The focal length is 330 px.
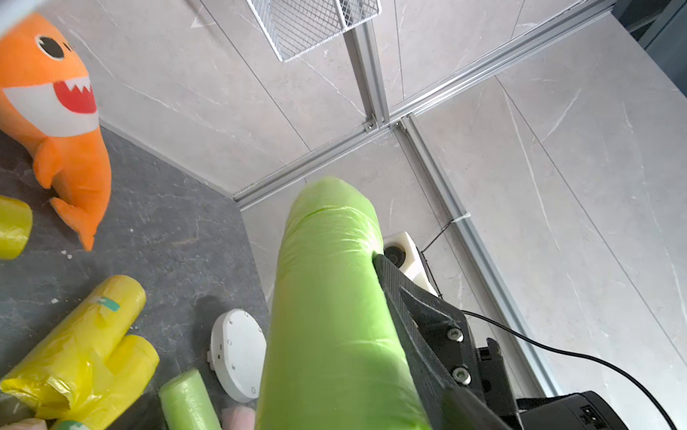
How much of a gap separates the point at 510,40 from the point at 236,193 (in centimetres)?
72.4

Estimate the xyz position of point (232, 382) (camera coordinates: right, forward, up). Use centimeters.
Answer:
(-15.8, 43.8, -22.0)

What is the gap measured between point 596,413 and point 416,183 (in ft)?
2.103

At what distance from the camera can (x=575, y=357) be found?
0.666 metres

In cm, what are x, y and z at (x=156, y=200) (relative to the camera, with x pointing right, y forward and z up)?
(-31.0, 50.9, 2.2)

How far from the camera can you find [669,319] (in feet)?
2.140

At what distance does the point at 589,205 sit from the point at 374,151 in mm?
450

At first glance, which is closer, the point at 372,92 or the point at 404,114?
the point at 372,92

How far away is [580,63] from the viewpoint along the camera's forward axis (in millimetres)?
786

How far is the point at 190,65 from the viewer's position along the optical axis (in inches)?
19.21

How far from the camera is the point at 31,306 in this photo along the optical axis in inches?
10.52

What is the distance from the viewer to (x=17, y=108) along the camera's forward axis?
0.903 feet

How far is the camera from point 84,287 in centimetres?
32.6

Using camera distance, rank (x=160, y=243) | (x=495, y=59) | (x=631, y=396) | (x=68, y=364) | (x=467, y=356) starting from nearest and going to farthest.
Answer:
(x=467, y=356), (x=68, y=364), (x=160, y=243), (x=631, y=396), (x=495, y=59)

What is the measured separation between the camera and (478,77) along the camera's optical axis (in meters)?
0.815

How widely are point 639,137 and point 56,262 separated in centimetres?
99.1

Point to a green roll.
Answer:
[343,352]

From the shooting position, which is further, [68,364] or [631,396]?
[631,396]
